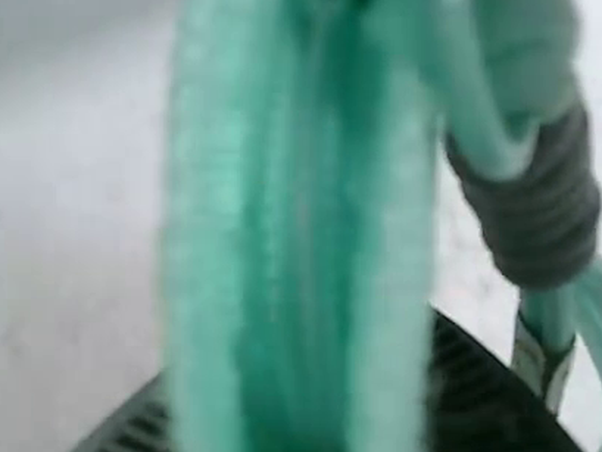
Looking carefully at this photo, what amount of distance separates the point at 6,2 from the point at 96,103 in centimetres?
11.0

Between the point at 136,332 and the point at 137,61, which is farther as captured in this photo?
the point at 137,61

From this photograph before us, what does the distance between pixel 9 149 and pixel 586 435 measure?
0.939ft

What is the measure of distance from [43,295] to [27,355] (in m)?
0.03

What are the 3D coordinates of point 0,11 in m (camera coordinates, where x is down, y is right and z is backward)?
(-0.126, -0.175, -0.393)

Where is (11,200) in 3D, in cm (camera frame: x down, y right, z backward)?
(-1.2, -13.5, -31.8)

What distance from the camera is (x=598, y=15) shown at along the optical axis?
1.101 ft

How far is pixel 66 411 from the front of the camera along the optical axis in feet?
0.85

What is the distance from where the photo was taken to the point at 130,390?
10.26 inches

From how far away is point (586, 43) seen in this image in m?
0.33

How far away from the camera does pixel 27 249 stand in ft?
0.99

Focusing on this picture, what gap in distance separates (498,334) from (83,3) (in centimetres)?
29.7

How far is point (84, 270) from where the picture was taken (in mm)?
293

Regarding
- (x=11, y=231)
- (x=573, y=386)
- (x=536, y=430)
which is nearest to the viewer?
(x=536, y=430)

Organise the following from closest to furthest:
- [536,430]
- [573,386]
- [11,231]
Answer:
1. [536,430]
2. [573,386]
3. [11,231]

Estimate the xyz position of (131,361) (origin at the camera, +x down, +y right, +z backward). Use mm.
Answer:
(53, -66, -268)

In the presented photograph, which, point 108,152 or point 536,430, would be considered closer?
point 536,430

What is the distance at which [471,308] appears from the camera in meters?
0.26

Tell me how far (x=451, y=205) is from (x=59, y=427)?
0.18 m

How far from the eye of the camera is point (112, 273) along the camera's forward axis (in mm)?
290

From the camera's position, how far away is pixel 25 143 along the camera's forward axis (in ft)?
1.10

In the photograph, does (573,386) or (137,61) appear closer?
(573,386)
